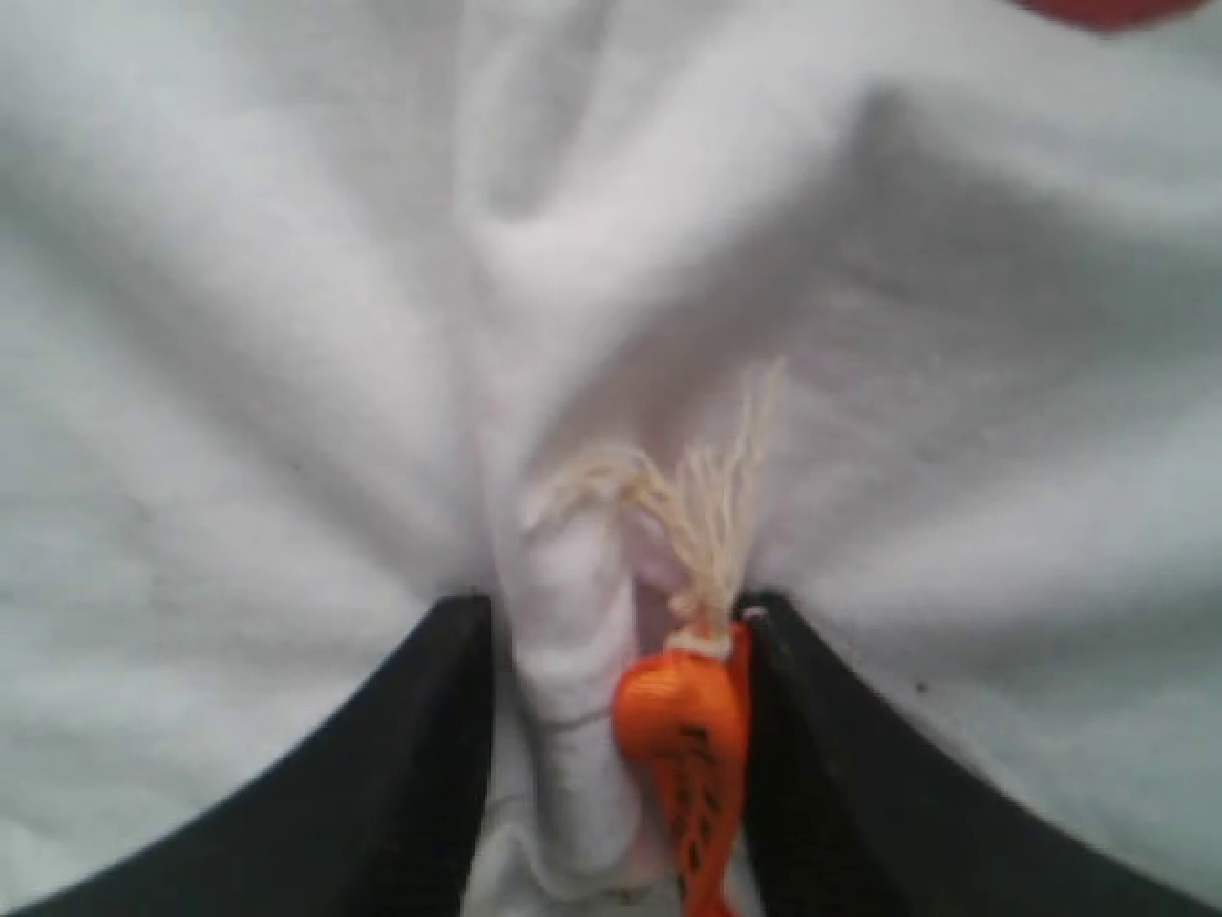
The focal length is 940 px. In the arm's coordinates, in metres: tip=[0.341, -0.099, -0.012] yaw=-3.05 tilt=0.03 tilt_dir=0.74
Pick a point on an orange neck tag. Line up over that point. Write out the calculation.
Orange neck tag: at (682, 747)
Spot straight below the gripper: (620, 667)
Error right in the image ≈ 0.007 m
Error up in the image ≈ 0.003 m
Image right, in the arm's axes = (cos(yaw), sin(yaw)) = (cos(-3.05), sin(-3.05)) = (-0.996, -0.091)
Image up, in the arm's axes = (-sin(yaw), cos(yaw)) = (0.091, -0.996)
Move = error right * image right + error up * image up = 0.007 * (-0.996, -0.091) + 0.003 * (0.091, -0.996) = (-0.007, -0.004) m
Target = tip + move = (0.341, -0.099) + (-0.007, -0.004) = (0.334, -0.103) m
Length of the move = sqrt((-0.007)^2 + (-0.004)^2) = 0.008 m
Already lined up (within 0.02 m)? 0.008 < 0.02, so yes
